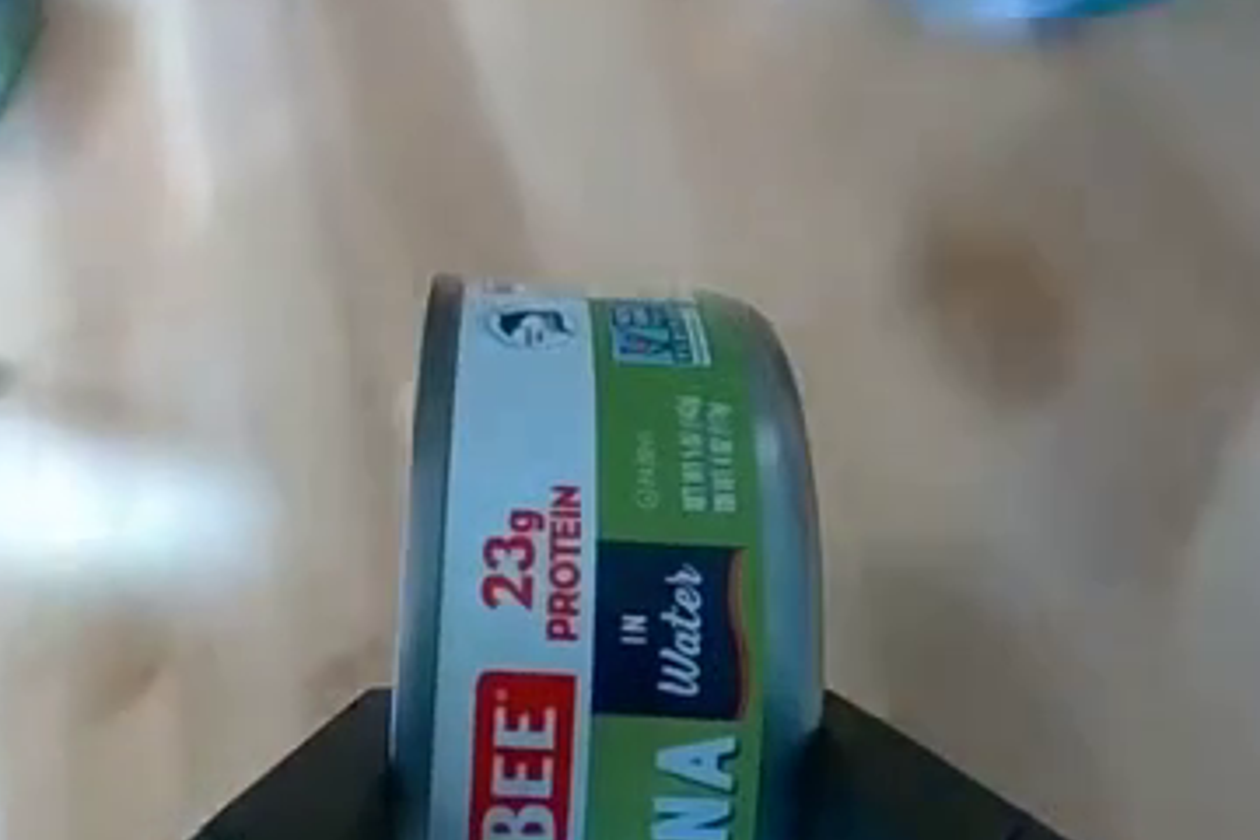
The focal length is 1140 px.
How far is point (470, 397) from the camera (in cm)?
9.1
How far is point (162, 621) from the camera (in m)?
0.30
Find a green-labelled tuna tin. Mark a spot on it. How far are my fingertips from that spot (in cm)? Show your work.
Where the fingertips would meet: at (582, 744), depth ≈ 11.0 cm
Green-labelled tuna tin: at (603, 708), depth ≈ 8.4 cm
Ahead = object depth − fingertip depth = 8.4 − 11.0 = -2.6 cm
Right of the fingertips ≈ -0.1 cm
Down from the fingertips ≈ -0.7 cm
Total distance = √(ahead² + right² + down²) = √((-2.6)² + (-0.1)² + (-0.7)²) = 2.7 cm
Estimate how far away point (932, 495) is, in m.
0.17
